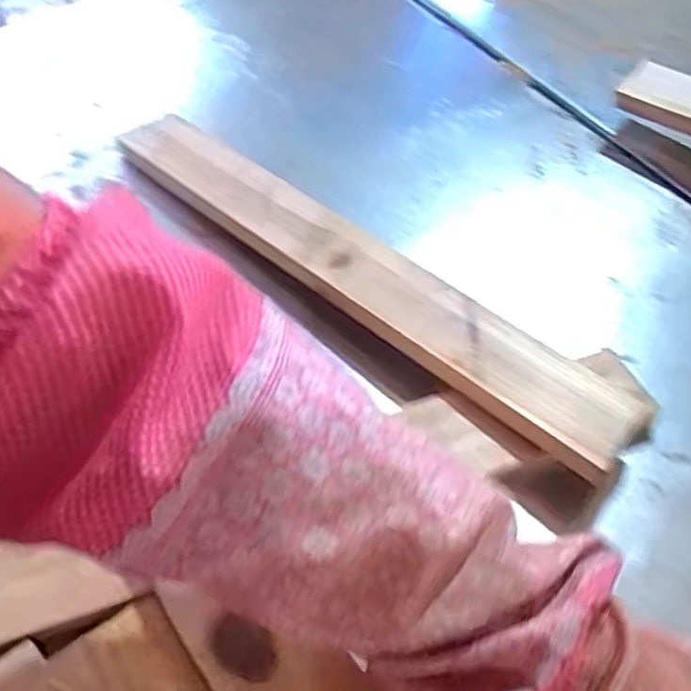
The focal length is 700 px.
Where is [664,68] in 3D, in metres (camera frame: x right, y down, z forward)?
(0.299, -0.260, 0.629)

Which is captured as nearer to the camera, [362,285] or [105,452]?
[105,452]

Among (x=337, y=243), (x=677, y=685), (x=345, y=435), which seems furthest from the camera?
(x=337, y=243)

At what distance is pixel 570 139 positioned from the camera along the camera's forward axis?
64.6cm

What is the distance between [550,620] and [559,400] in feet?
0.67

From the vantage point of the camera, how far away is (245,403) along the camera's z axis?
21.8cm

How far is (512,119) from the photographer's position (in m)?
0.66

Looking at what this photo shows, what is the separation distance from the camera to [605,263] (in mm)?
551

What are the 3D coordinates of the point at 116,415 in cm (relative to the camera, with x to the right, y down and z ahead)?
(-6.5, 2.0, 20.7)

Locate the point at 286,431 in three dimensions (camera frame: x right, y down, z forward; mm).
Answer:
(-18, 26, 219)

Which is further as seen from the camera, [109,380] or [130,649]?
[130,649]

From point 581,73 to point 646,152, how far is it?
0.14m

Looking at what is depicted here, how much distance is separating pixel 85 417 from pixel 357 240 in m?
0.34

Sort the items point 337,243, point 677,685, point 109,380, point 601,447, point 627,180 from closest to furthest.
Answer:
point 109,380 < point 677,685 < point 601,447 < point 337,243 < point 627,180

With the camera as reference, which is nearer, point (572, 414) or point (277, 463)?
point (277, 463)

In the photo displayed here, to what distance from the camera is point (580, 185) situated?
1.998ft

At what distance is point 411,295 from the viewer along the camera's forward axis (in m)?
0.48

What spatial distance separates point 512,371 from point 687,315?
173 millimetres

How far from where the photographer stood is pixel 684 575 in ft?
1.37

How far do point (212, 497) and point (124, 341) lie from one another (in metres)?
0.05

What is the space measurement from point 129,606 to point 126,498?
19.0cm

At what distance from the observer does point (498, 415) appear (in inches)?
17.03

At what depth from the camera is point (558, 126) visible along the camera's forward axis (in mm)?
659
